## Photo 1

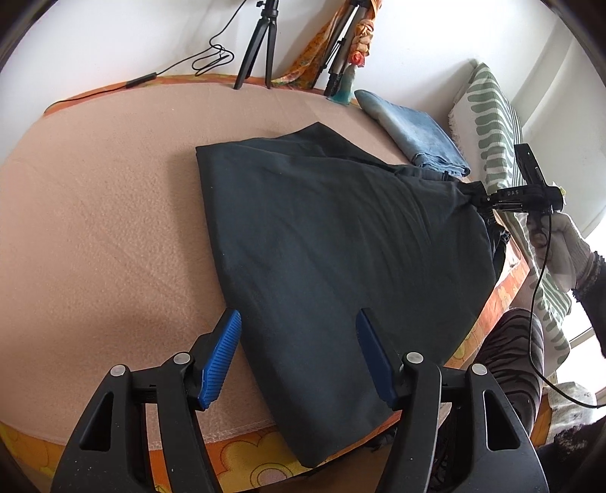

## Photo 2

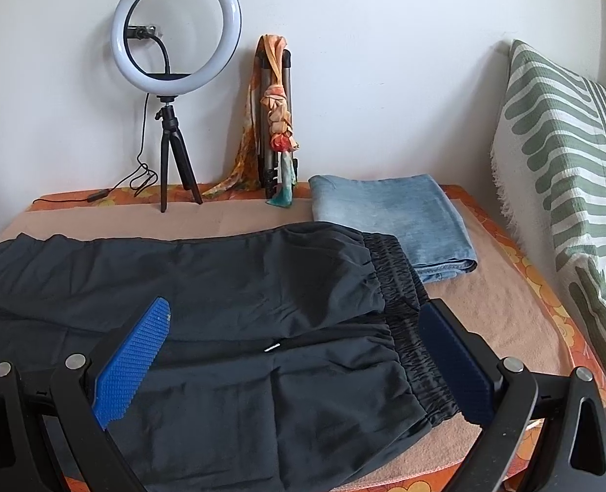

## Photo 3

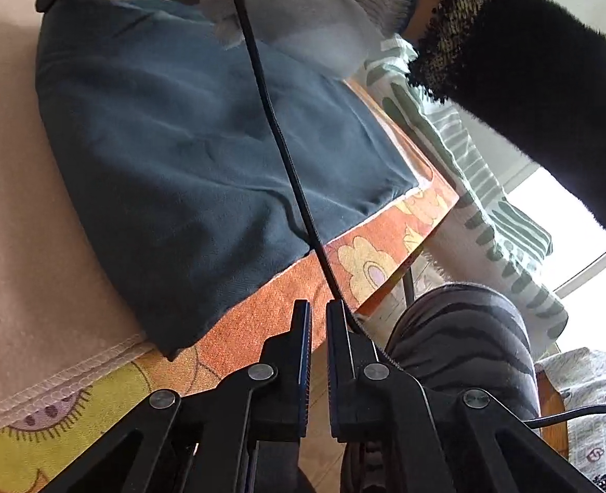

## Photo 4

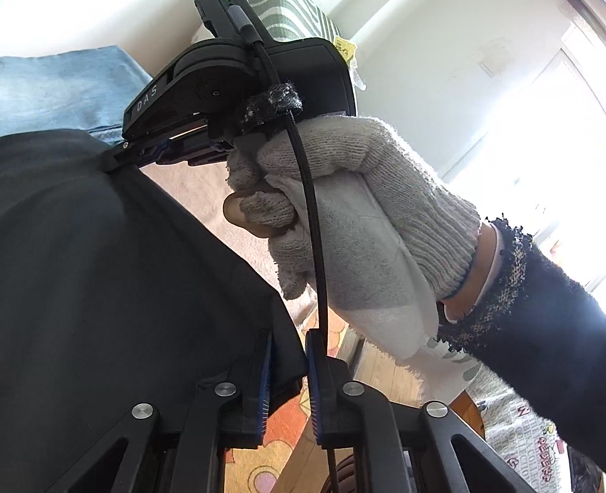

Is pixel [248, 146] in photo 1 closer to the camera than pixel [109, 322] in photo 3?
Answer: no
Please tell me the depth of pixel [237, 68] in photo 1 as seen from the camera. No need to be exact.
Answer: approx. 414 mm
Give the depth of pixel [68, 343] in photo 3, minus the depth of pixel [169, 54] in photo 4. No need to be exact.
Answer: -380 mm
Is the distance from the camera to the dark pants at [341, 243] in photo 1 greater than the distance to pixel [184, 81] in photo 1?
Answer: no
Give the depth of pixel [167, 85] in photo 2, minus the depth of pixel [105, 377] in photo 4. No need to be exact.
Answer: 341 mm
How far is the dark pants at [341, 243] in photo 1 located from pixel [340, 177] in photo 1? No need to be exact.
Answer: approx. 87 mm
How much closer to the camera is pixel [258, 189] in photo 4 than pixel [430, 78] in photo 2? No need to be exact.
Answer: 421 mm
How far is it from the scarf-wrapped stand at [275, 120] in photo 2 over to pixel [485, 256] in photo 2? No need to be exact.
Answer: approx. 464 mm
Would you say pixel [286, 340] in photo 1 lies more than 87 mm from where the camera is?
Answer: yes
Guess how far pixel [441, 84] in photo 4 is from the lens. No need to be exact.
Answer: approx. 1072 mm
